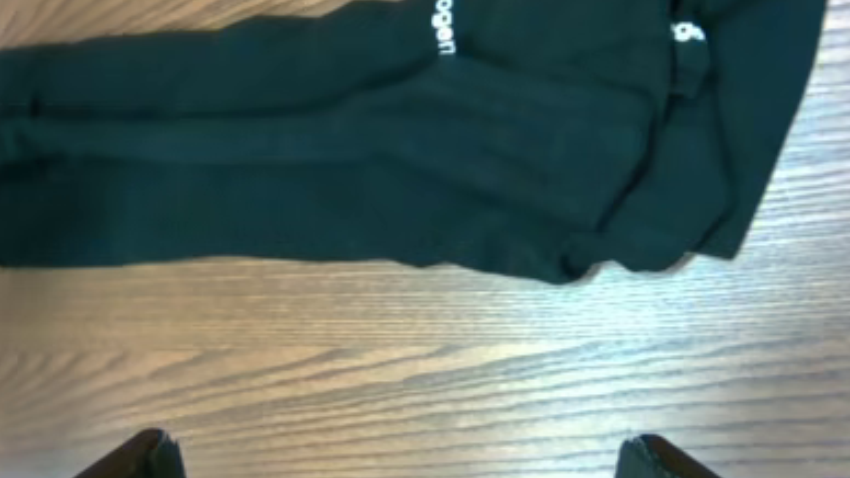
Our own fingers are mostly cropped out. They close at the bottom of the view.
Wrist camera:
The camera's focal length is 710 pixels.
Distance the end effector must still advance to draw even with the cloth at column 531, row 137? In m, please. 0.267
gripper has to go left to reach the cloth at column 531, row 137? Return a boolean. false
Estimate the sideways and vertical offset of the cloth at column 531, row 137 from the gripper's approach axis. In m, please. 0.065 right, then 0.043 down
